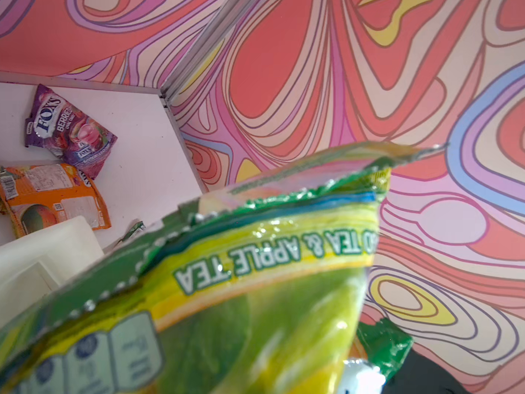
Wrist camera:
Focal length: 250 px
farther target (the glossy green-yellow crinkly candy pouch at 197,337, the purple pouch at 61,130) - The purple pouch
est. distance the purple pouch at 61,130 to the glossy green-yellow crinkly candy pouch at 197,337 - 21.0 in
object width the purple pouch at 61,130 - 3.8 in
